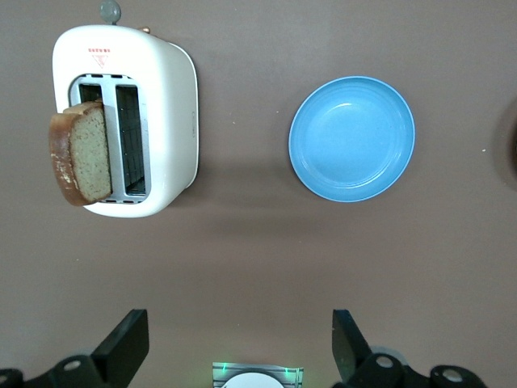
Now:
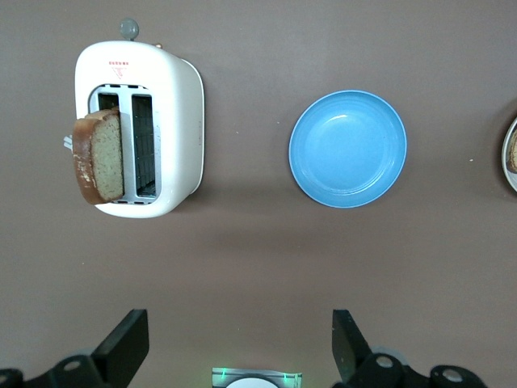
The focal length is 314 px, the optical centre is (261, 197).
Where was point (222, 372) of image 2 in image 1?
[223, 366]
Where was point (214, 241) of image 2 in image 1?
[211, 236]
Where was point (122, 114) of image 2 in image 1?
[106, 106]
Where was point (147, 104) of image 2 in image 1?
[134, 95]
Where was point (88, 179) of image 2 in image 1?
[69, 181]
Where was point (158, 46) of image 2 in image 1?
[145, 30]
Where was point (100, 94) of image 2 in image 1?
[81, 85]
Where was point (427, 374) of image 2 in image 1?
on the gripper
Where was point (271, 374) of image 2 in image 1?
[272, 368]
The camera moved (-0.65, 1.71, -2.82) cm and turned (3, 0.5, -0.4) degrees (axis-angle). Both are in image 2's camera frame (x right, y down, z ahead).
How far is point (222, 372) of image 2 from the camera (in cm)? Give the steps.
In image 1: (223, 366)
Lens distortion: small
Corrected for the turn = (223, 366) rotated by (-3, -0.5, 0.4) degrees = (218, 388)
Disparity in y = 388 - 372 = 16 px
Pixels from centre = 388 - 197 = 191 px
Depth = (focal length * move down - pixels from centre * move ahead) / disparity = (314 * 1.71 - 191 * (-2.82)) / 16 = (536.94 - (-538.62)) / 16 = 1075.56 / 16 = 67.2 cm
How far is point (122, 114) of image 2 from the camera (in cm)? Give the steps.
In image 1: (106, 106)
Lens distortion: small
Corrected for the turn = (106, 106) rotated by (-3, -0.5, 0.4) degrees = (105, 122)
Disparity in x = 105 - 122 = -17 px
Pixels from centre = 105 - 261 = -156 px
Depth = (focal length * move right - pixels from centre * move ahead) / disparity = (314 * (-0.65) - (-156) * (-2.82)) / (-17) = (-204.1 - 439.92) / (-17) = -644.02 / (-17) = 37.9 cm
